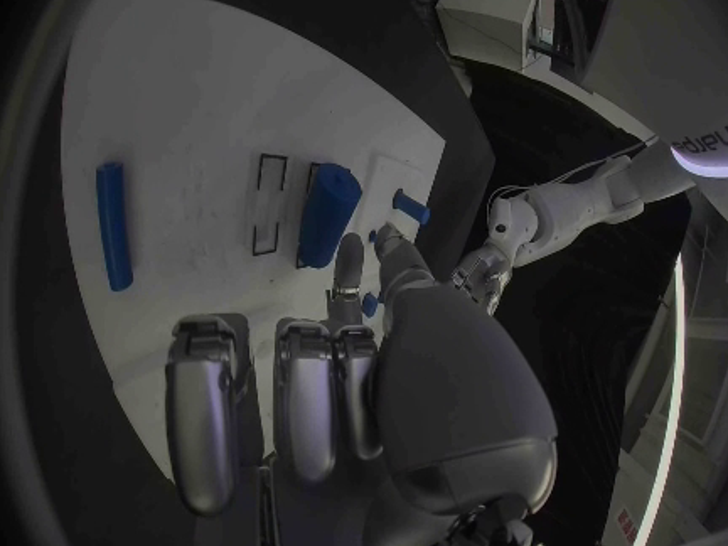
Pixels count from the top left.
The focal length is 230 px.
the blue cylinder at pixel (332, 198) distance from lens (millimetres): 151
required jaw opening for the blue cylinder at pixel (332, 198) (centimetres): 3
